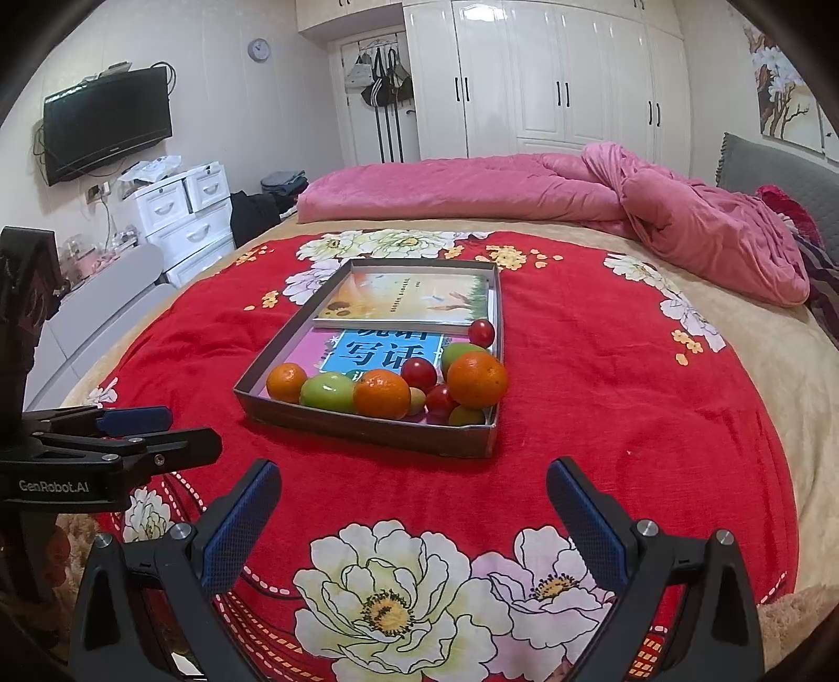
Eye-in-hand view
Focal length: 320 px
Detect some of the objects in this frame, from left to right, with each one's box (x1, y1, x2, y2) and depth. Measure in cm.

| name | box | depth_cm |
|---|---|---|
| white drawer cabinet | [113, 162, 232, 286] | 109.6 |
| gray shallow box | [234, 259, 503, 459] | 21.7 |
| orange fruit | [266, 363, 308, 404] | 26.2 |
| green fruit | [300, 372, 355, 413] | 24.0 |
| orange fruit | [353, 369, 411, 420] | 22.5 |
| red round fruit | [401, 357, 438, 393] | 26.4 |
| green fruit | [408, 387, 426, 416] | 25.0 |
| red round fruit | [426, 384, 458, 419] | 24.0 |
| green fruit | [441, 343, 488, 380] | 26.3 |
| orange fruit | [447, 351, 508, 410] | 20.9 |
| green fruit | [448, 406, 485, 427] | 22.7 |
| red round fruit | [468, 319, 496, 348] | 31.2 |

